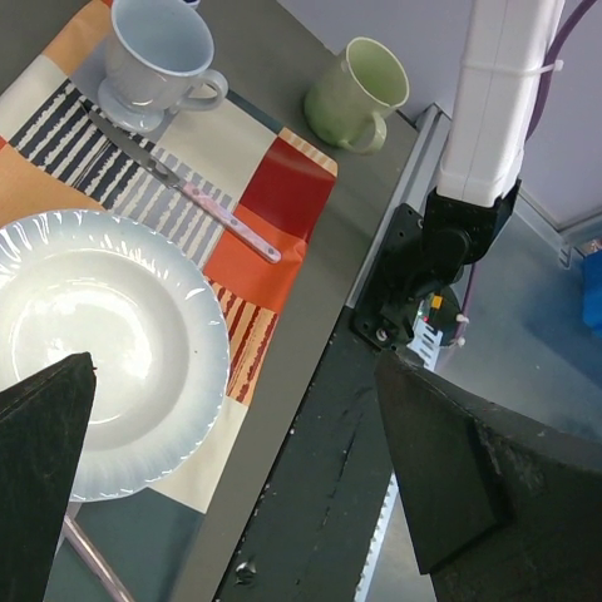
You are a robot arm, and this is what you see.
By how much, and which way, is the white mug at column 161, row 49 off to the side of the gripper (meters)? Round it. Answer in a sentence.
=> The lateral offset of the white mug at column 161, row 49 from the gripper fingertips is 0.06 m left.
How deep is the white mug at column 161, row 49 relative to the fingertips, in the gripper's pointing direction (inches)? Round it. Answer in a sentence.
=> The fingertips would come level with the white mug at column 161, row 49 after a forward move of 14 in.
